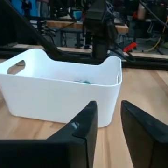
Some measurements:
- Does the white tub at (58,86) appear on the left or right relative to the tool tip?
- Left
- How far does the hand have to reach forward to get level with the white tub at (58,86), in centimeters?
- 9.6 cm
